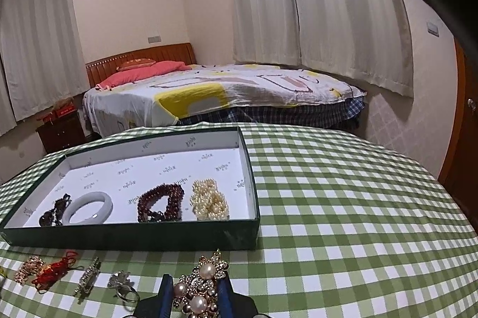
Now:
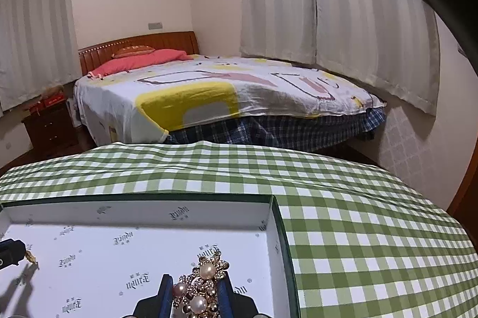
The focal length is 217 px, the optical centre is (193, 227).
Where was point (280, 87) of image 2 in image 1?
[261, 84]
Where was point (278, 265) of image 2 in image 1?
[241, 150]
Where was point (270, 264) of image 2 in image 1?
[240, 157]
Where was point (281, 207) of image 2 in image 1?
[248, 139]
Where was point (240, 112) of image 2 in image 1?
[229, 104]
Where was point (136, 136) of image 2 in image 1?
[155, 122]
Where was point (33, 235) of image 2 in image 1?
[93, 168]
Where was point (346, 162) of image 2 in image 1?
[306, 127]
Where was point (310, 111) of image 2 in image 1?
[288, 102]
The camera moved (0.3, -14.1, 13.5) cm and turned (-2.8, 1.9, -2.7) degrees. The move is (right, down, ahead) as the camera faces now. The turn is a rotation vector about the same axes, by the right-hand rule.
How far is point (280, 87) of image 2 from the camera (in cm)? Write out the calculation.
Same point in image 1: (261, 84)
Lens distortion: too large to triangulate
Depth ≈ 49.6 cm
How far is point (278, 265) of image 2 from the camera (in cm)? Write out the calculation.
Same point in image 1: (241, 150)
Lens distortion: too large to triangulate
Depth ≈ 13.8 cm
